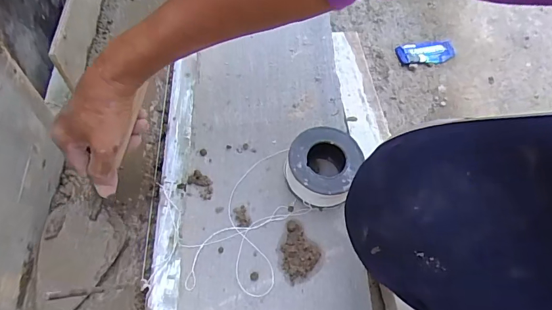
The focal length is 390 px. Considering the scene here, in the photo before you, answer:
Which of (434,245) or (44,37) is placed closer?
(434,245)

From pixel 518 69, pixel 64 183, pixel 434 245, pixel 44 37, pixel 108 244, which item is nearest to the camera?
pixel 434 245

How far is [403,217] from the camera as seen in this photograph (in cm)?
24.2

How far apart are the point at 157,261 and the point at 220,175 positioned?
12.0 cm

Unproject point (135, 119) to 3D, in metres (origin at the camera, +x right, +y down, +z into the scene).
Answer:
(-0.160, -0.040, 0.445)

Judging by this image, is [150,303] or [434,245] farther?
[150,303]

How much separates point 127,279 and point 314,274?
0.209 metres

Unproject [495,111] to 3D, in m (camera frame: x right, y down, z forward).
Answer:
(0.363, -0.071, 0.648)

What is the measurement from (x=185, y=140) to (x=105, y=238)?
0.153m

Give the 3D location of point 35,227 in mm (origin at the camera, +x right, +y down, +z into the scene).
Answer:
(-279, 84, 454)

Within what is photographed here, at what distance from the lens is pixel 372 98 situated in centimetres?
59.8

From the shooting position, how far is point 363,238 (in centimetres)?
26.7

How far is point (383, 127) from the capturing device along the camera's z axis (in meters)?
0.575

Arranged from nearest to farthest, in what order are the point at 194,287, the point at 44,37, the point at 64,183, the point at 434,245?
the point at 434,245 → the point at 194,287 → the point at 64,183 → the point at 44,37

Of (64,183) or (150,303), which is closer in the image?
(150,303)

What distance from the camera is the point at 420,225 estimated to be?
237 millimetres

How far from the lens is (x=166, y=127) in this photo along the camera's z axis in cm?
53.3

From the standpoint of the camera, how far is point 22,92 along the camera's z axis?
0.425 m

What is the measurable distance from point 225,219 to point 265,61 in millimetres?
234

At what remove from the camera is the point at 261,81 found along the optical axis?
53.1 centimetres

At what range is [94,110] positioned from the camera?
37.0 cm

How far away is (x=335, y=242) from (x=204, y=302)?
152 mm

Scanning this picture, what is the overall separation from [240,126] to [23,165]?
24.5 centimetres
